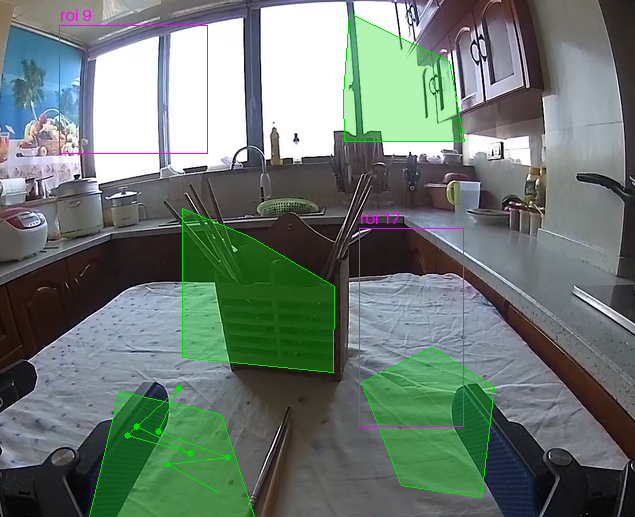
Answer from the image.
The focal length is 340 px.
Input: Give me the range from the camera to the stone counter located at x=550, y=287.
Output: 45.2 cm.
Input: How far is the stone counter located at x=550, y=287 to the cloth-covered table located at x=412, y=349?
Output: 26.5 cm.
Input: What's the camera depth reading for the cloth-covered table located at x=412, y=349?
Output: 41.6 cm.
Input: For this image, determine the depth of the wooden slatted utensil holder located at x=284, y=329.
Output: 36.1 cm.
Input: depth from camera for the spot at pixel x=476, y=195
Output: 128.0 cm.
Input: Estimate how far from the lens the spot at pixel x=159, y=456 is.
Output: 23.6 cm.
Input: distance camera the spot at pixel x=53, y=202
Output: 146.5 cm.
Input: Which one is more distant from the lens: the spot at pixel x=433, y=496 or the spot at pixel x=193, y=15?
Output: The spot at pixel x=193, y=15.
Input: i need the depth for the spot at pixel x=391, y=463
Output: 23.3 cm.
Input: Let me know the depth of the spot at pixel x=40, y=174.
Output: 156.4 cm.
